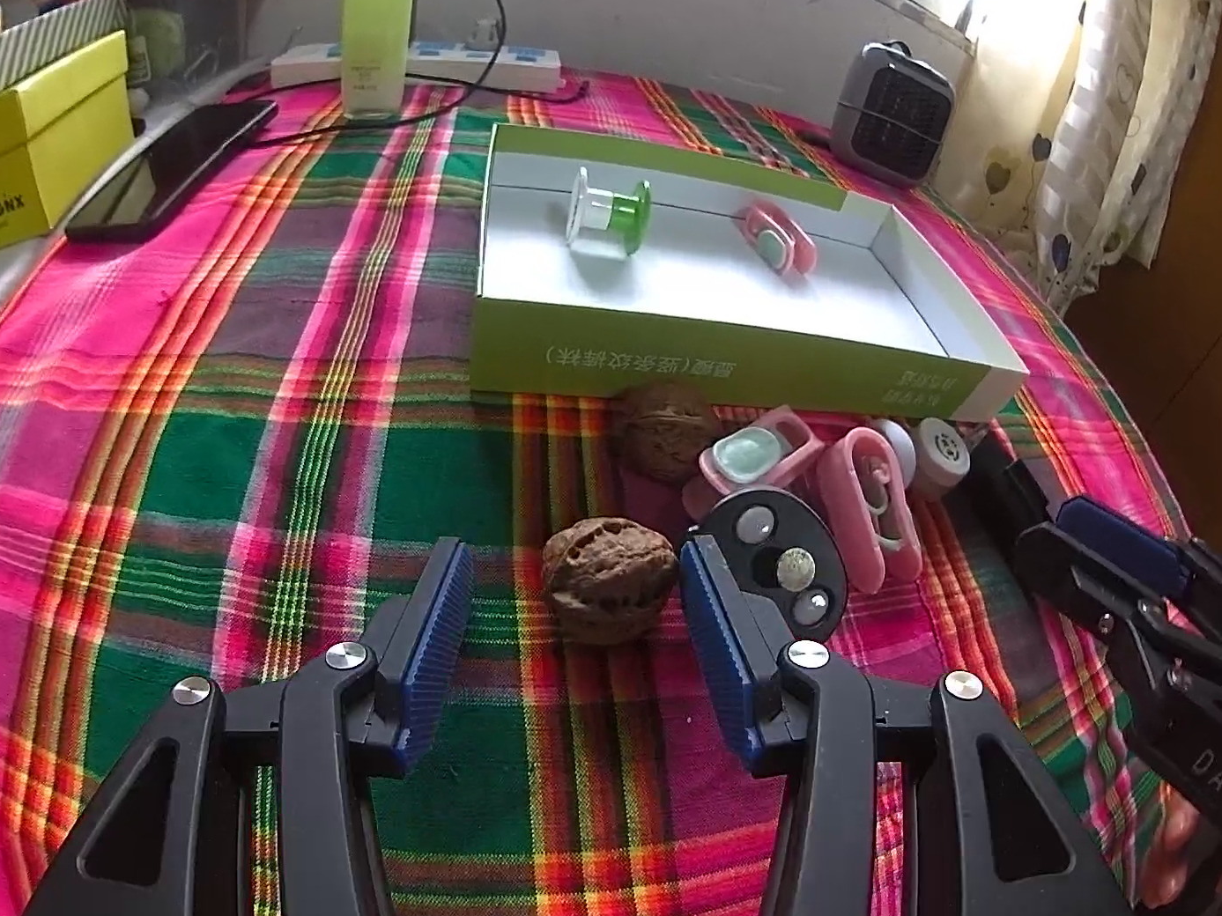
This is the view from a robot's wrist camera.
If the phone is handed over to where the pink clip sits, which way does it travel in the image, right or left?
Answer:
right
If the camera focused exactly on the brown walnut, would the green spool be blurred because it lies behind the focus or in front of the focus?
Answer:
behind the focus
Would the left-right distance between the phone and the green bottle at pixel (375, 12) start shrinking if the phone rolled toward the left of the picture?
Answer:
no
If a level laser beam moves downward across the image from its top, which of the brown walnut or the green bottle at pixel (375, 12) does it cross first?
Answer:
the green bottle
Put a dot at the midpoint of the black disc and the green bottle at pixel (375, 12): is the black disc to the dot's right or left?
Answer:
right
